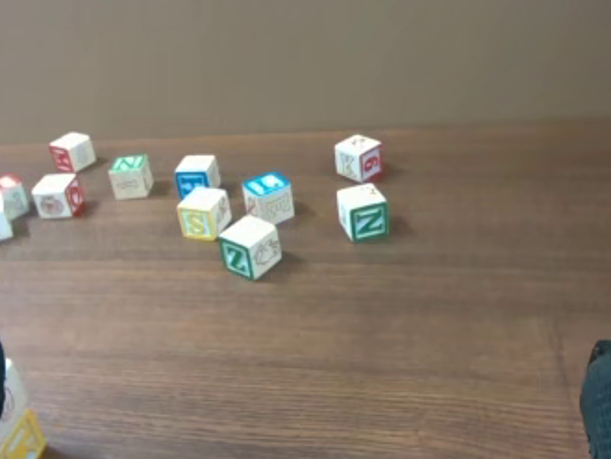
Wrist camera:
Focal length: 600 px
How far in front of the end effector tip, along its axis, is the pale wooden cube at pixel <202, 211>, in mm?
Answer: Something like 329 mm.
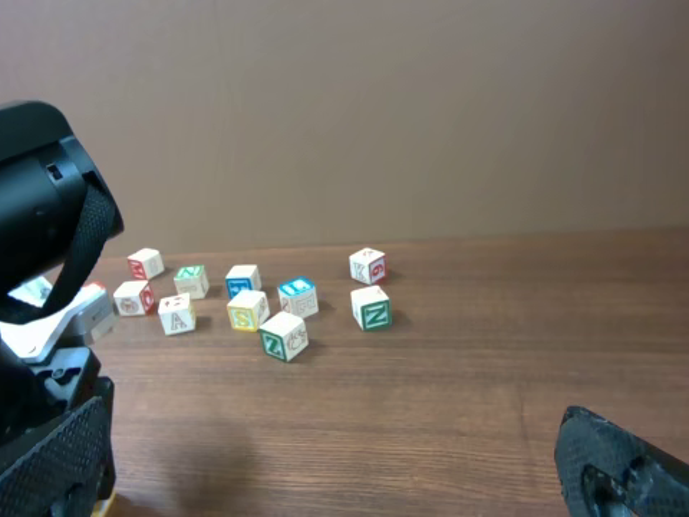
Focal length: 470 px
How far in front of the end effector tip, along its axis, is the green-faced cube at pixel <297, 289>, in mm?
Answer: Something like 348 mm.
